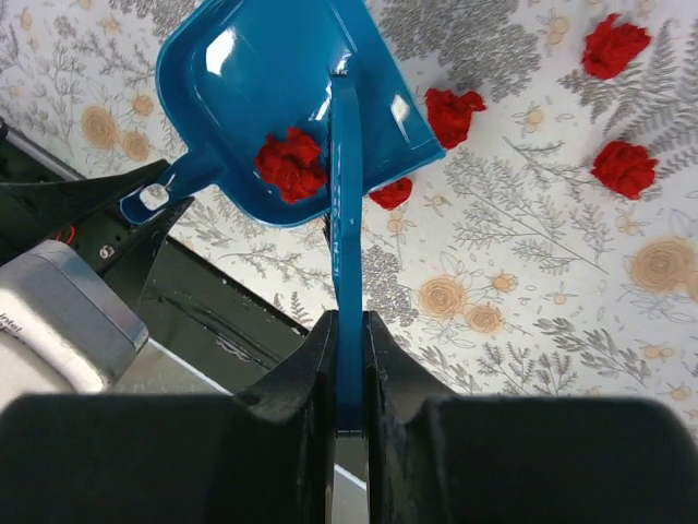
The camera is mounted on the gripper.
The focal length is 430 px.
[INFO] less depth (the spot at pixel (x=154, y=377) vs the spot at pixel (x=319, y=428)): the spot at pixel (x=319, y=428)
[INFO] the spot at pixel (x=533, y=182) camera depth: 33.0 cm
[INFO] the spot at pixel (x=137, y=25) camera distance: 35.9 cm
[INFO] the spot at pixel (x=248, y=132) or the spot at pixel (x=72, y=199) in front: the spot at pixel (x=72, y=199)
[INFO] estimated depth of the spot at pixel (x=565, y=93): 30.4 cm
[INFO] the spot at pixel (x=72, y=199) → the spot at pixel (x=565, y=93) length: 31.4 cm
